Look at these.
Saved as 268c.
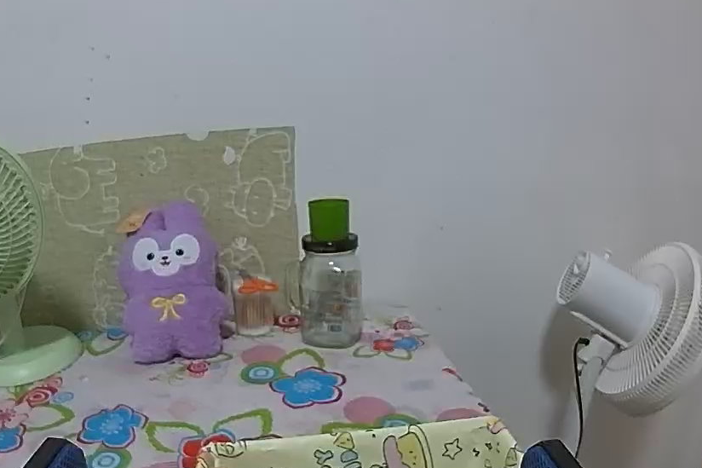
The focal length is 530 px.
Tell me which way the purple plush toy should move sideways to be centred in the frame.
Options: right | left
right
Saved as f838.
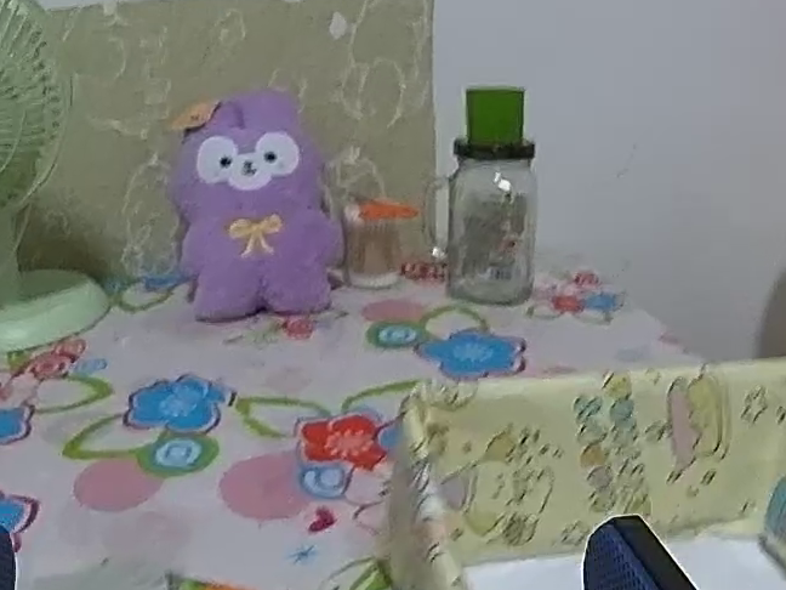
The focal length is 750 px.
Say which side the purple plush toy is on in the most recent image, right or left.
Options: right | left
left
